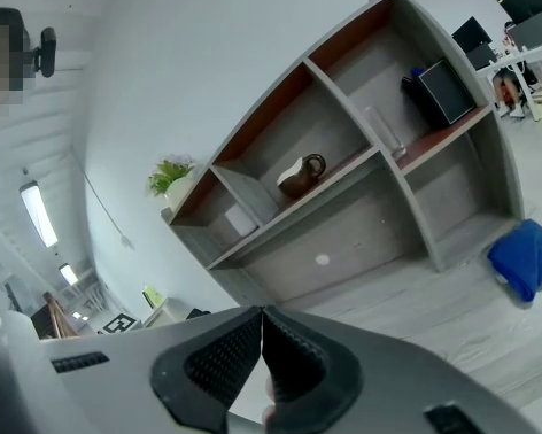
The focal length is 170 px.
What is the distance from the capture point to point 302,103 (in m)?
0.404

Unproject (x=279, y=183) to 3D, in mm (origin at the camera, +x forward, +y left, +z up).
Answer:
(419, -21, 83)

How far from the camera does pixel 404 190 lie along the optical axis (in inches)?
11.12

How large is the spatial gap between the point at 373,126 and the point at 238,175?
36.3 cm

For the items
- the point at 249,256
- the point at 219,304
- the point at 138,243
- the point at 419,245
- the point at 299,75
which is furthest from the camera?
the point at 138,243

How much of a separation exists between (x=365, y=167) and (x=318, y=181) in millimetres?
127

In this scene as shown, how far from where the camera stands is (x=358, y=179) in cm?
41.6

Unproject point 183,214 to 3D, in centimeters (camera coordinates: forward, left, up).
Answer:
(58.4, 31.6, 1.2)

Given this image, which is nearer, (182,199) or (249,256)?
(182,199)

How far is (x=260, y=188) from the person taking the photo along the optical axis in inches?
20.19

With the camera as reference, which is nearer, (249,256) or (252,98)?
(252,98)

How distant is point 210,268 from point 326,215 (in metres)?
0.427

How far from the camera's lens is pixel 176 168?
53.1cm

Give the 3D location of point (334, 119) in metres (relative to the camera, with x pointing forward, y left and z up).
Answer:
(0.393, -0.160, 0.244)

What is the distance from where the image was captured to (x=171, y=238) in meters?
0.895

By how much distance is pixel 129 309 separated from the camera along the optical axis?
2804 millimetres

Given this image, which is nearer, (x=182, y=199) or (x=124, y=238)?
(x=182, y=199)

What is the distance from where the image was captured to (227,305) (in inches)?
38.48

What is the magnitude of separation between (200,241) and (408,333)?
68.0 centimetres

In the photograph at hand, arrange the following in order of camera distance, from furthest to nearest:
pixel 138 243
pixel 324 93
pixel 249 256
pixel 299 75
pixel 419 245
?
pixel 138 243
pixel 249 256
pixel 419 245
pixel 324 93
pixel 299 75

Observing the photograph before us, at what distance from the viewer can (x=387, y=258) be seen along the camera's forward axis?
47.6cm

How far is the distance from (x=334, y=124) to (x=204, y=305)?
128.8 centimetres

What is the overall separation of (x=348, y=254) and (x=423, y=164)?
0.335 m
